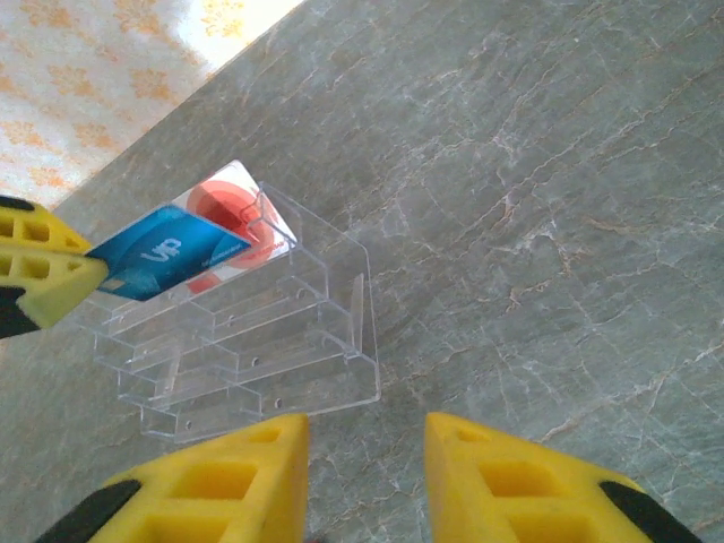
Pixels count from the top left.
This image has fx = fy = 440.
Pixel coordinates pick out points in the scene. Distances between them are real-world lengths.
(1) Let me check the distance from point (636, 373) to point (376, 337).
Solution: 14.1 cm
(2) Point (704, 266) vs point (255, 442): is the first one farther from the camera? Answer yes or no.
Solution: Yes
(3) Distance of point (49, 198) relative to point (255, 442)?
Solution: 86.0 cm
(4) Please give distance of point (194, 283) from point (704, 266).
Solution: 27.2 cm
